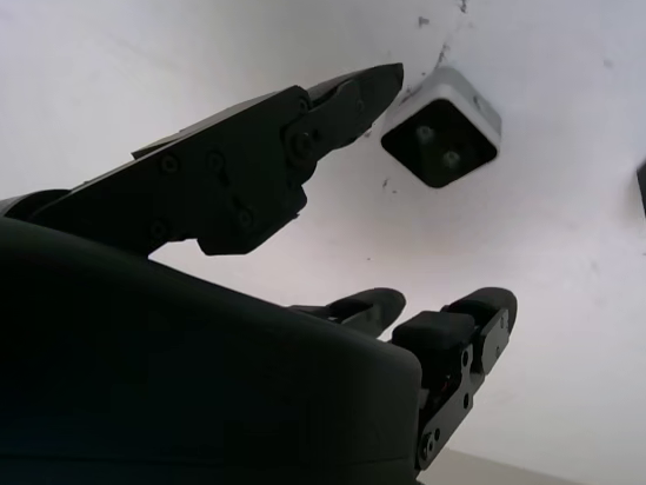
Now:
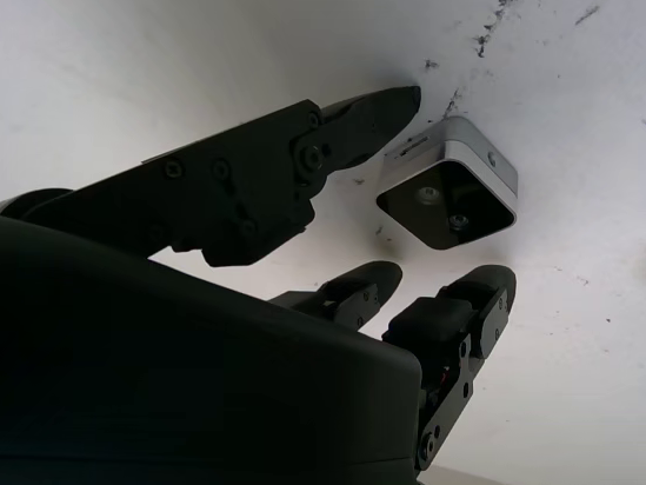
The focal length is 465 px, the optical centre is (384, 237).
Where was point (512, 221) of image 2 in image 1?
[496, 155]
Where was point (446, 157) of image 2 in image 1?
[439, 96]
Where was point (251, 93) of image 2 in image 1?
[273, 56]
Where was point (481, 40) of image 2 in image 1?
out of view
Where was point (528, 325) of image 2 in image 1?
[523, 275]
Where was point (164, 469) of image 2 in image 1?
on the gripper
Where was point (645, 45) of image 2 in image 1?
out of view
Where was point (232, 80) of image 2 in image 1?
[257, 45]
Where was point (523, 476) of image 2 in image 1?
[532, 452]
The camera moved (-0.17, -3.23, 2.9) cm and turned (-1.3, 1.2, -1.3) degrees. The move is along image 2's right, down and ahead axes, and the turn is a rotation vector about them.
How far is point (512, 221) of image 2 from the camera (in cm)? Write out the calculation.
Match in image 1: (496, 155)
Lens distortion: small
Corrected for the turn = (496, 155) rotated by (1.3, -1.2, 1.3) degrees = (488, 147)
Shift in y = 147 - 221 = -74 px
Pixels from centre = 147 - 237 = -90 px
Depth = (focal length * move down - pixels from centre * move ahead) / shift = (465 * (-3.23) - (-90) * 2.9) / (-74) = (-1501.95 - (-261)) / (-74) = -1240.95 / (-74) = 16.8 cm
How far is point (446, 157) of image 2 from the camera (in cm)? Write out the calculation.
Match in image 1: (439, 96)
Lens distortion: small
Corrected for the turn = (439, 96) rotated by (1.3, -1.2, 1.3) degrees = (433, 86)
Shift in y = 86 - 157 = -71 px
Pixels from centre = 86 - 237 = -151 px
Depth = (focal length * move down - pixels from centre * move ahead) / shift = (465 * (-3.23) - (-151) * 2.9) / (-71) = (-1501.95 - (-437.9)) / (-71) = -1064.05 / (-71) = 15.0 cm
